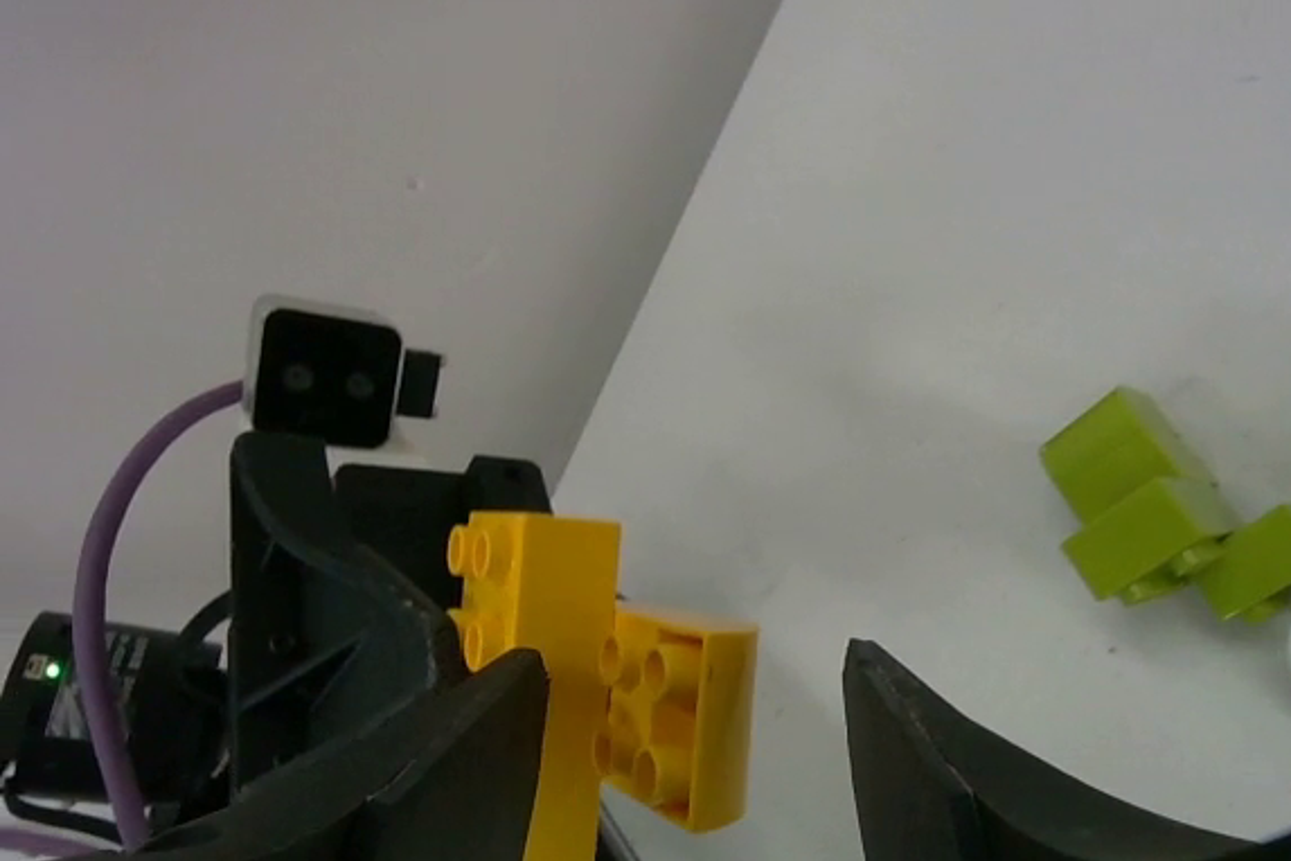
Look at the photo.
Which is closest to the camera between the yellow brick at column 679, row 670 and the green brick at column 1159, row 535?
the yellow brick
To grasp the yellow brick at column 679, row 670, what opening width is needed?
24 mm
